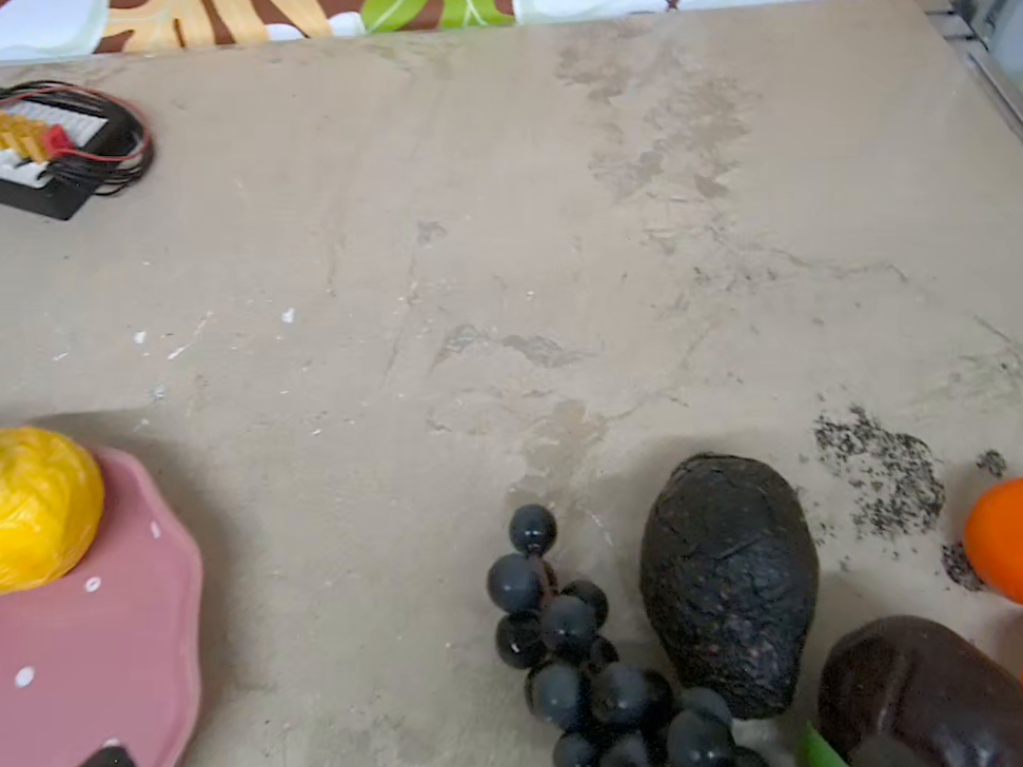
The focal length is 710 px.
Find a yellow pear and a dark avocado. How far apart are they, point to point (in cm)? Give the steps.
Yellow pear: at (17, 488), depth ≈ 24.0 cm
Dark avocado: at (726, 554), depth ≈ 22.2 cm
Gap in the image plane ≈ 23.5 cm
Depth gap = 24.0 - 22.2 = 1.8 cm
Total distance = √(gap in the image plane² + depth gap²) = √(23.5² + 1.8²) = 23.6 cm
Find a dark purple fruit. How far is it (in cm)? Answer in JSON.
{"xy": [529, 528], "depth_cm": 26.0}
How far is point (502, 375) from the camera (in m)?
0.327
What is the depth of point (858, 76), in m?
0.444
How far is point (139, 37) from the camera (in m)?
0.509
